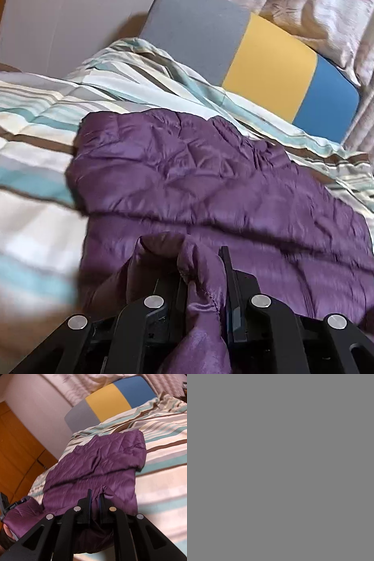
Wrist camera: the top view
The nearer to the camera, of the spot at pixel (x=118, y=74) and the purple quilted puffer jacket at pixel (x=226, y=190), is the purple quilted puffer jacket at pixel (x=226, y=190).
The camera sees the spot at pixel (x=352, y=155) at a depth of 1027 mm.
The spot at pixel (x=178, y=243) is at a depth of 106 mm.
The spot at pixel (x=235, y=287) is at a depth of 86 mm.
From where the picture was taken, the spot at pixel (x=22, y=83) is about 353 mm away.
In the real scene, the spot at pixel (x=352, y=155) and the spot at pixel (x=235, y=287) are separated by 1251 mm, point to point.
